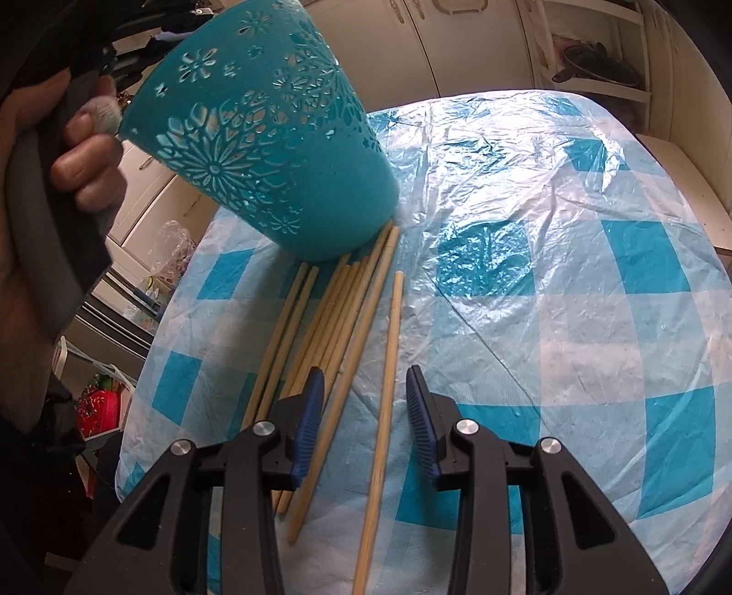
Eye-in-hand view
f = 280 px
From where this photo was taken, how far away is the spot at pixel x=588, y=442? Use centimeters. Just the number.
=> 8.2
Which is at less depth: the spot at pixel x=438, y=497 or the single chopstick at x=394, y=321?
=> spot at pixel x=438, y=497
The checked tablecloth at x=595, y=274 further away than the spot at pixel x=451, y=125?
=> no
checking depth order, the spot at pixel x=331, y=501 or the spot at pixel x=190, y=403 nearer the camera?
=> spot at pixel x=331, y=501
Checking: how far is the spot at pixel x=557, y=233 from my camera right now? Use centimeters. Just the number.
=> 14.0
